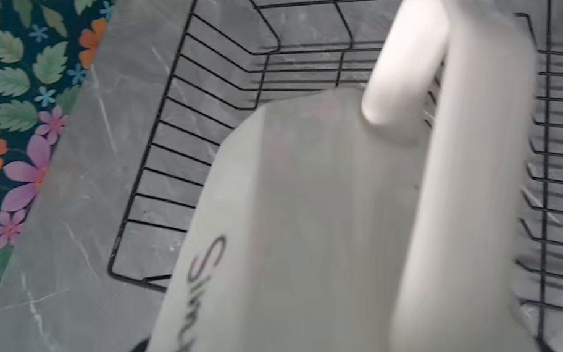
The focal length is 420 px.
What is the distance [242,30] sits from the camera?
24.08 inches

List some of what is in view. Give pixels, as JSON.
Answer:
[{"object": "glossy white ceramic mug", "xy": [313, 253]}]

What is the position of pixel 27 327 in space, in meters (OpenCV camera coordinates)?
(-0.345, 0.191, 0.660)

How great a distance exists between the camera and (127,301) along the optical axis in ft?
1.920

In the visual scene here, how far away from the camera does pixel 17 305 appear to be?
683mm

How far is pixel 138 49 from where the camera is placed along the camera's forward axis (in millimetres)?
714

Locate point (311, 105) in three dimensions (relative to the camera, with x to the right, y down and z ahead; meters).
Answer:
(0.008, -0.016, 0.099)

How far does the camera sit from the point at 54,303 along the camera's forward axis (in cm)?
64.9

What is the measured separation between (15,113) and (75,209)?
8.50 inches

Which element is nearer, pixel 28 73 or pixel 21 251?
pixel 21 251

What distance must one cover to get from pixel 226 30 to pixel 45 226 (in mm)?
395

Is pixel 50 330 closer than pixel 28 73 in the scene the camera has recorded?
Yes

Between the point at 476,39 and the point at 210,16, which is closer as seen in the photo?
the point at 476,39

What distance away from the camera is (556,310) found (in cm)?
34.8

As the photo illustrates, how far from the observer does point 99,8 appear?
0.838 metres

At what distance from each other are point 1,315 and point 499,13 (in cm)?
79.6

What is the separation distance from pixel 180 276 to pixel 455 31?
6.6 cm

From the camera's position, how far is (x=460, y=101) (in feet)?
0.187
